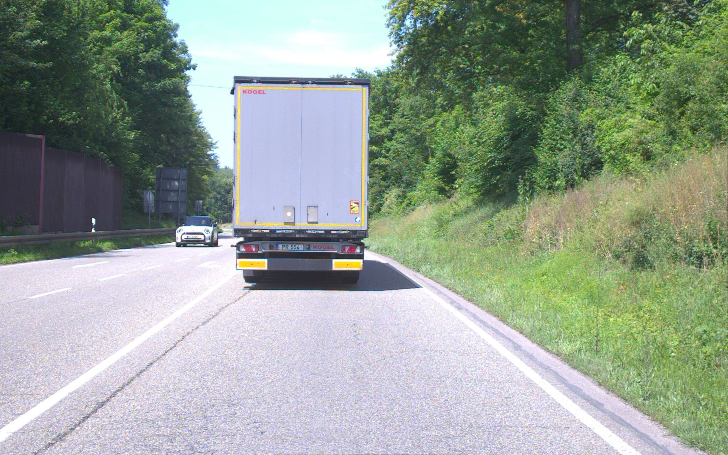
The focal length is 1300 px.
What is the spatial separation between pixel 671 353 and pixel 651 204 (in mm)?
8018

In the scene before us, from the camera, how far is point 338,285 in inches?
1030

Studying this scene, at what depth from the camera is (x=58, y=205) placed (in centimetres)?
5282

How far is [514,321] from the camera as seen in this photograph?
1784 centimetres

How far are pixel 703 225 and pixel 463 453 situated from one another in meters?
10.4

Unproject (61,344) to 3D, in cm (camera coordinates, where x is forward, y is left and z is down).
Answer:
(1437, 332, 134)

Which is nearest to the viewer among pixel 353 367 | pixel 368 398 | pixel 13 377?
pixel 368 398

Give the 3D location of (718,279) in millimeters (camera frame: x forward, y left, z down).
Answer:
(16347, -4494, 708)

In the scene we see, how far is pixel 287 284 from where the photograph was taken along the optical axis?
86.3 ft

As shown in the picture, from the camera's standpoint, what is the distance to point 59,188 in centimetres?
5272

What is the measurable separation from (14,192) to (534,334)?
36.1 m

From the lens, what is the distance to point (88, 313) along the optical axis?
18.3 metres

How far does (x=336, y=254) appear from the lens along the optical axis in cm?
2551

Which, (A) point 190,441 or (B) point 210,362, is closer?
(A) point 190,441

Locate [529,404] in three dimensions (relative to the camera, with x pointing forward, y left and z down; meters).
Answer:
(10.31, -1.33, 1.43)

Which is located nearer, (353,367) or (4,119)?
(353,367)

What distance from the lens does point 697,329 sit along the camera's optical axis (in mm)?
13295

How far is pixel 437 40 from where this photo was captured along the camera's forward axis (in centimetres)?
5165

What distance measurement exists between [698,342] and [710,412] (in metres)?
3.62

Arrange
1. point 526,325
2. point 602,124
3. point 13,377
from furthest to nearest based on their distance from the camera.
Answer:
1. point 602,124
2. point 526,325
3. point 13,377

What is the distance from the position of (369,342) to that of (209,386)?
4001mm

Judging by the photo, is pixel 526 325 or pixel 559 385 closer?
pixel 559 385

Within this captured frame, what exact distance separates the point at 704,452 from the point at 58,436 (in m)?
4.22
